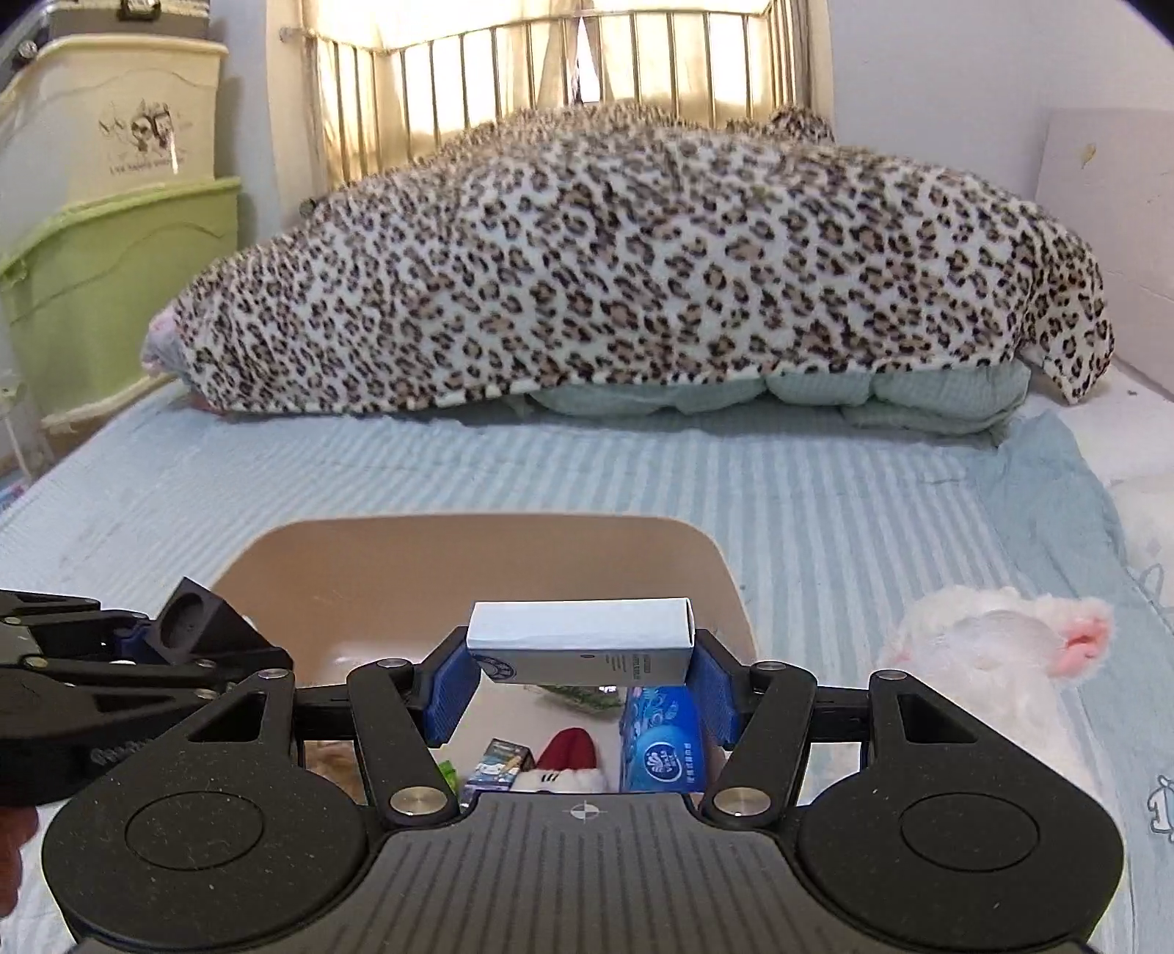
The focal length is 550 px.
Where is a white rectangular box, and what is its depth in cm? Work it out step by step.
Position in the image: (580, 639)
Endpoints: (467, 646), (693, 641)
Apparent size = sqrt((693 - 467)^2 + (646 - 641)^2) = 226 px
True size ≈ 5.1 cm
Depth = focal length * true size / apparent size = 550 * 5.1 / 226 = 12.4 cm
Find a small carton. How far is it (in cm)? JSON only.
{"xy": [500, 764], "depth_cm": 27.7}
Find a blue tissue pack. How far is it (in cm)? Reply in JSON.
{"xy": [665, 742], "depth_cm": 24.0}
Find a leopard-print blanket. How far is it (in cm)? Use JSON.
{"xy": [624, 272], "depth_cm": 55.2}
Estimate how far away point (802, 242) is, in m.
0.50
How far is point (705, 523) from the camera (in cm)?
49.3
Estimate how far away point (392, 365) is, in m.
0.66
